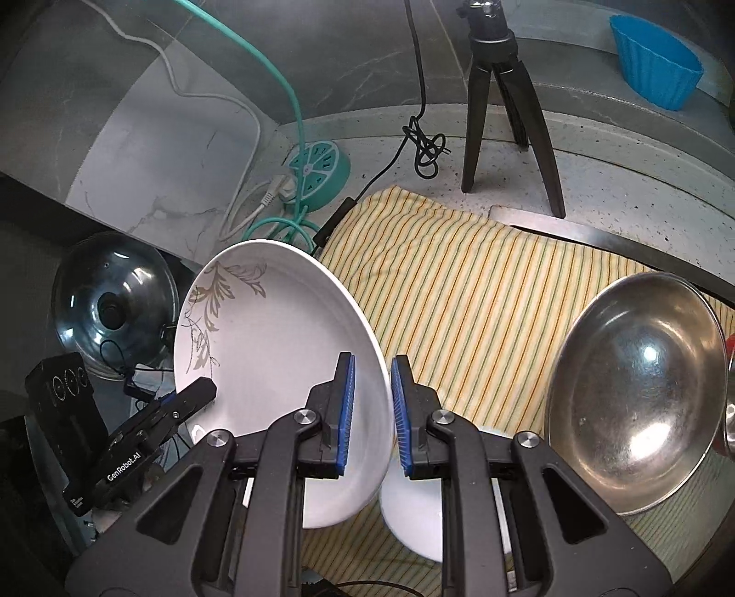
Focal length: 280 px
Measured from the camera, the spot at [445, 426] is 2.8 inches away.
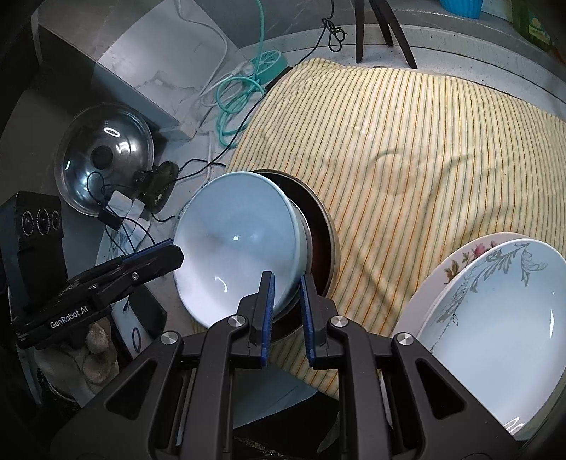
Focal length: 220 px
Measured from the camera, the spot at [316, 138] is 10.0 inches away.
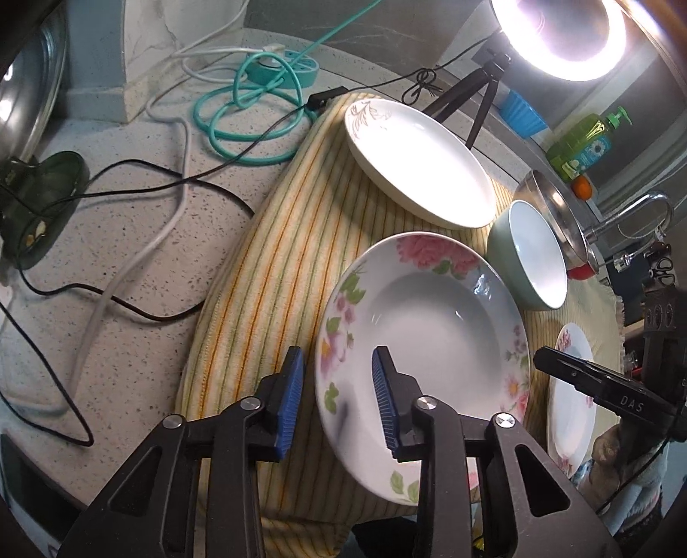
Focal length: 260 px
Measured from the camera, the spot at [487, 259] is 8.8 inches away.
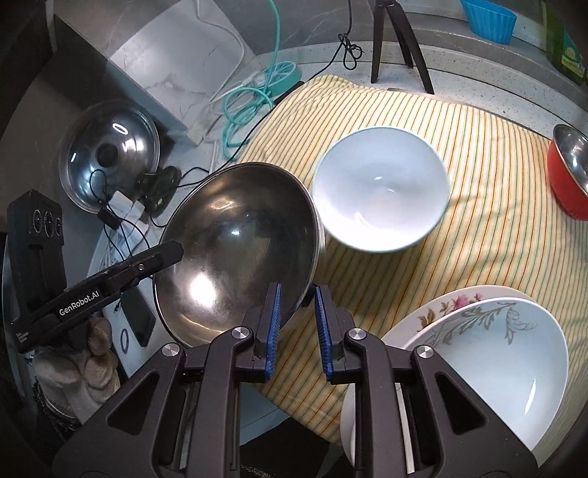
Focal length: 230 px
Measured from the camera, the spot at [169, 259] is 6.3 inches away.
